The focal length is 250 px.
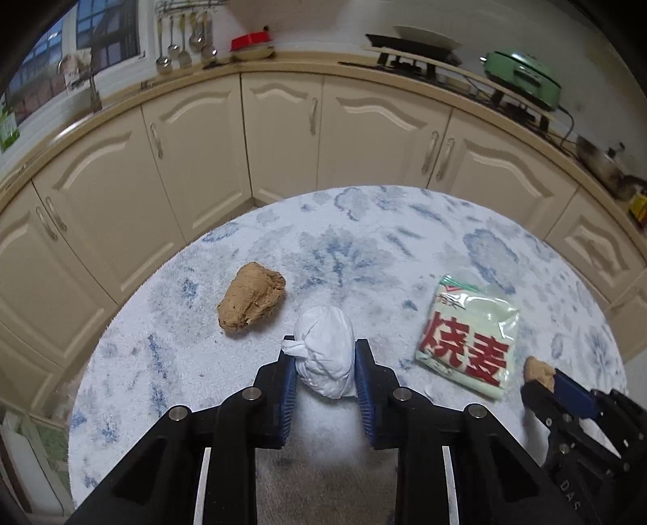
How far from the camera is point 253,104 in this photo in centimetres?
78.6

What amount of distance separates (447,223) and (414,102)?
0.530m

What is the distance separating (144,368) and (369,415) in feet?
0.445

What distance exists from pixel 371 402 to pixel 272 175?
110.5cm

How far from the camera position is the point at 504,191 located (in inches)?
20.58

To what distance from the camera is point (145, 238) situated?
2.595ft

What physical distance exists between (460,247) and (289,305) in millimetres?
156

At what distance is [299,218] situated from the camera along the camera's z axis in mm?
204

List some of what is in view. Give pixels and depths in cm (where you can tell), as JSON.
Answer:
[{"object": "white wad", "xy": [326, 355], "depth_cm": 10.5}, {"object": "table", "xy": [162, 364], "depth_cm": 12.4}, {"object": "green electric pan", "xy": [522, 77]}, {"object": "red dish", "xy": [251, 40]}]

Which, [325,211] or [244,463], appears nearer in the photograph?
[244,463]

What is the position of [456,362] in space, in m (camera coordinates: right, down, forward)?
(0.075, 0.045, 0.122)

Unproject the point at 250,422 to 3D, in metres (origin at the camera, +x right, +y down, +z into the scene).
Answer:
(-0.023, 0.043, 0.067)

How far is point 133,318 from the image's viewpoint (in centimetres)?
13.9

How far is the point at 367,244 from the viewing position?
191mm

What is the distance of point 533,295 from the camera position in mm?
173

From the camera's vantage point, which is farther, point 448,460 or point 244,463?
point 448,460

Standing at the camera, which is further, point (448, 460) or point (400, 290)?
point (400, 290)

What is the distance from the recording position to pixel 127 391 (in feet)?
0.359
